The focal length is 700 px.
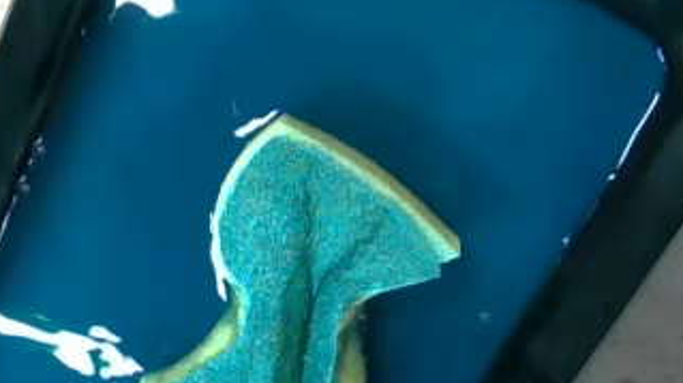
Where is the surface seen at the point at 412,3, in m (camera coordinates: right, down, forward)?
(0.021, -0.058, 0.217)

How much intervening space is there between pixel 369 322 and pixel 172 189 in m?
0.081

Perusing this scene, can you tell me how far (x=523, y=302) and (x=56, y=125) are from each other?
0.549 ft

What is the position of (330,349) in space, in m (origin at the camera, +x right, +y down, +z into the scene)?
(-0.003, 0.047, 0.208)

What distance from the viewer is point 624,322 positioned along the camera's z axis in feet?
0.776

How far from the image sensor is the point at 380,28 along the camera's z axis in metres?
0.219

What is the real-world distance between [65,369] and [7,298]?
0.033 m

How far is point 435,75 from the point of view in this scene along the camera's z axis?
221mm

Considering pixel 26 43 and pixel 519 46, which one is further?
pixel 519 46

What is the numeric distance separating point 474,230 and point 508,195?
0.016m

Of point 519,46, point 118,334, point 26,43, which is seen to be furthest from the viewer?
point 118,334

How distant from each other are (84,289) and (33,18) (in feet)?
0.320

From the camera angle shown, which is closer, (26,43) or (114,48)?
(26,43)

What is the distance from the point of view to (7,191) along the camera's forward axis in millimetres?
227

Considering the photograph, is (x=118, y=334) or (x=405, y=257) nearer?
(x=405, y=257)

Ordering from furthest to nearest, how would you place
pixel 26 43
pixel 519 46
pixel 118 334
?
pixel 118 334 > pixel 519 46 > pixel 26 43

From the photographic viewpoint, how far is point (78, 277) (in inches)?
9.42

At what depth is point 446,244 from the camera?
0.200m

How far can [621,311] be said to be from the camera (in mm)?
212

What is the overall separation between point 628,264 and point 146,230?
0.505ft

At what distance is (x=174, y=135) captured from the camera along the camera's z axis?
0.228 meters

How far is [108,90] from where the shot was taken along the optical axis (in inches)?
8.85

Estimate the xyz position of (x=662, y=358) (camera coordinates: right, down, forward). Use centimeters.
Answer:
(10.7, 5.6, 23.9)
